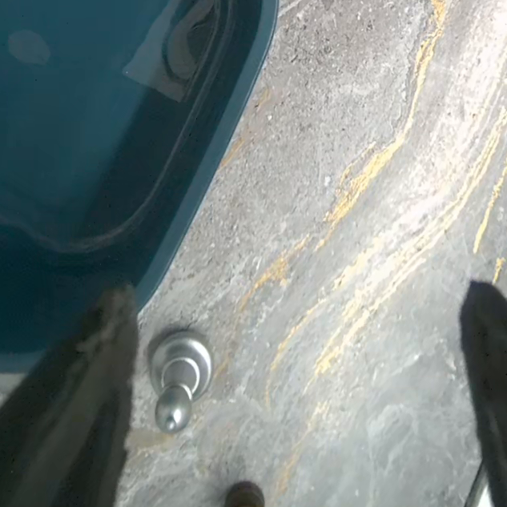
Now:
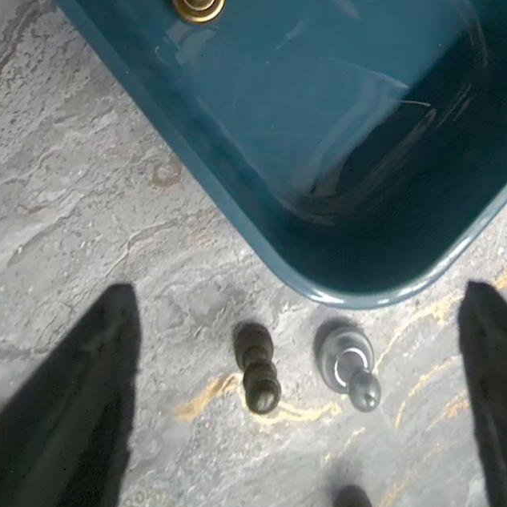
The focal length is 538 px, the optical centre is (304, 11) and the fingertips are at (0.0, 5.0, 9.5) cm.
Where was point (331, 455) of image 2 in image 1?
[205, 463]
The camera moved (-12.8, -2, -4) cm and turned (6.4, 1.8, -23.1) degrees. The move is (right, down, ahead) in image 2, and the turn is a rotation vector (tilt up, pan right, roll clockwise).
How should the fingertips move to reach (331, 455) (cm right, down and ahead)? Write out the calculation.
Match in image 1: (205, 463)
Lens distortion: small
With the camera's turn undone = (205, 463) rotated by (-6.4, -1.8, 23.1) degrees = (-26, 490)
Disparity in x = -26 - 331 = -357 px
Pixels from centre = -26 - 304 = -330 px
Depth = (focal length * move right - pixels from centre * move ahead) / disparity = (538 * (-12.8) - (-330) * (-4)) / (-357) = (-6886.4 - 1320) / (-357) = -8206.4 / (-357) = 23.0 cm
Right of the camera ~ 1.2 cm
Down from the camera ~ 17.8 cm
Offset = (right, down, depth) - fingertips = (1.2, 17.8, 23.0) - (0.0, 5.0, 9.5) = (1.2, 12.8, 13.5) cm
Would closing now pinch that exact spot? no
